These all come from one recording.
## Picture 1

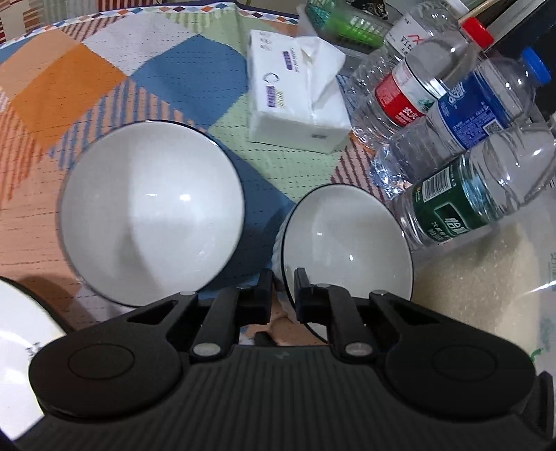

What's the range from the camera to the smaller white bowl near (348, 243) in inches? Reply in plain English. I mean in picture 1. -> 7.5 inches or so.
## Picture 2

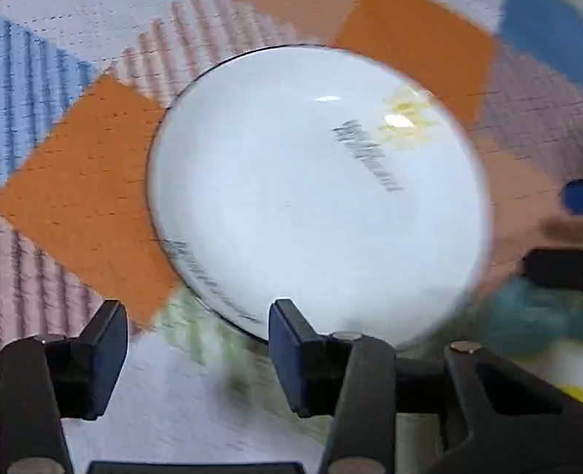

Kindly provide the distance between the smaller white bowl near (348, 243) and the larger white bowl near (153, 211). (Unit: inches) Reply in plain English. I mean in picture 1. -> ~5.9 inches
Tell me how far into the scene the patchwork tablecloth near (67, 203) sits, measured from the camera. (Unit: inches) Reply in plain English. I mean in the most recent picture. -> Roughly 12.1 inches.
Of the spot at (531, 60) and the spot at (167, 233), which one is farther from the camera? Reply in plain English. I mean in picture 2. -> That's the spot at (531, 60).
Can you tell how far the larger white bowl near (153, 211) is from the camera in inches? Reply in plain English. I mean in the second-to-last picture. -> Maybe 7.2 inches.
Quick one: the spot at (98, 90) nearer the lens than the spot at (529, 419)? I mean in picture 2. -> No
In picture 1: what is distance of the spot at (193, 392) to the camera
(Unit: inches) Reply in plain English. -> Close to 1.7 inches.
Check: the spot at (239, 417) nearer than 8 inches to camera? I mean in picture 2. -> No
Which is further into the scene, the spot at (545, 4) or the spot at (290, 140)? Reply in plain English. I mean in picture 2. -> It would be the spot at (545, 4).
